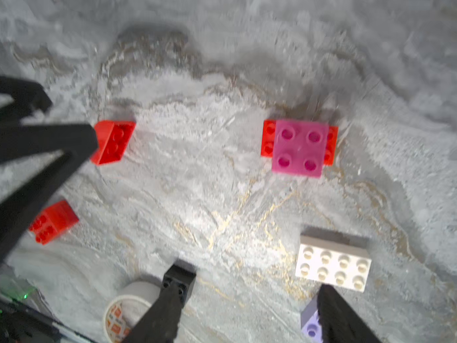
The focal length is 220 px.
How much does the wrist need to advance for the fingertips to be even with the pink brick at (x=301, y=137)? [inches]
2.7 inches
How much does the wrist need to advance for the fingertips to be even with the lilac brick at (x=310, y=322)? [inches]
2.9 inches
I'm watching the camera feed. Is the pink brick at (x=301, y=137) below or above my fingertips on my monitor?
above
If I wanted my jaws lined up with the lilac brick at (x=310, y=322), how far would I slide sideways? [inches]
right: 2.3 inches
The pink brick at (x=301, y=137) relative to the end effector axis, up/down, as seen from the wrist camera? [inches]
up: 1.8 inches
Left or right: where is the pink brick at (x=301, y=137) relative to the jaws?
right
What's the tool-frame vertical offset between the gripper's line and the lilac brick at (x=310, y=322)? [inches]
down: 5.4 inches
